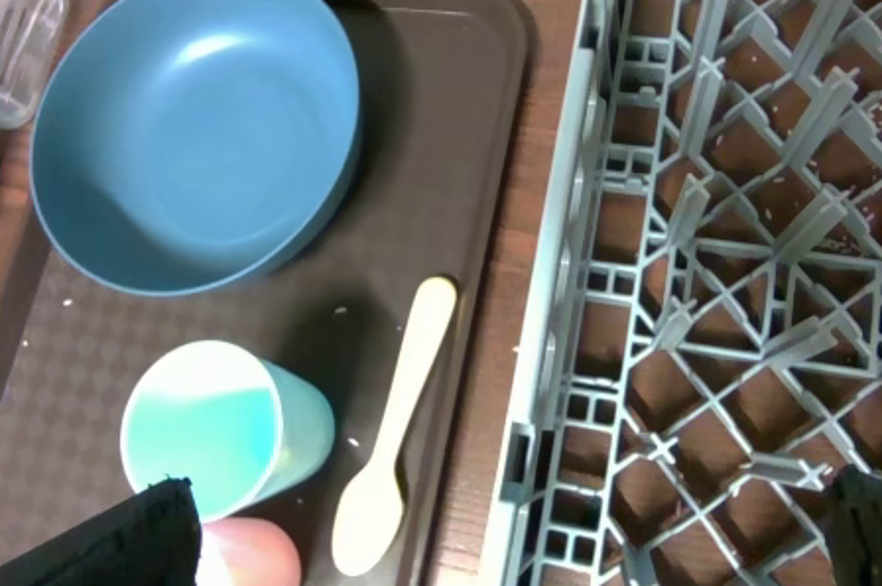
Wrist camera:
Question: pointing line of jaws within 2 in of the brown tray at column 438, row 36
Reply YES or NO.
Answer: NO

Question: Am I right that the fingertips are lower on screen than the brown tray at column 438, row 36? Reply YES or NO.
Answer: YES

